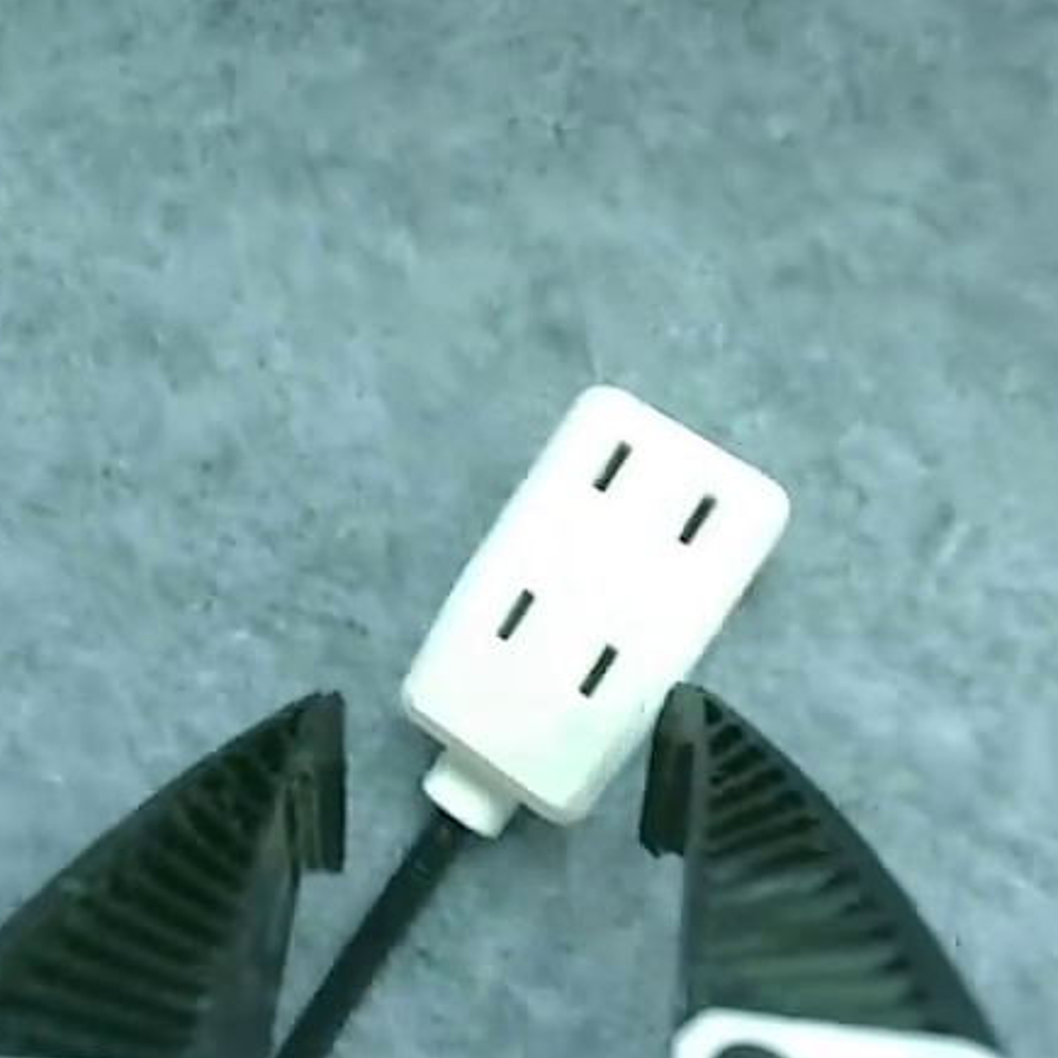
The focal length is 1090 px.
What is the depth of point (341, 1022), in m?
0.14
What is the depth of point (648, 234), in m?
0.16
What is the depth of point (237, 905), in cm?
9.4
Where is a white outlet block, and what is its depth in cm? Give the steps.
Position in the image: (601, 597)
Endpoints: (451, 815), (697, 436)
Span in pixels = sqrt((697 - 451)^2 + (815 - 436)^2) = 452 px
Real span: about 5.6 cm
Depth = focal length * real span / span in pixels = 1090 * 5.6 / 452 = 13.5 cm
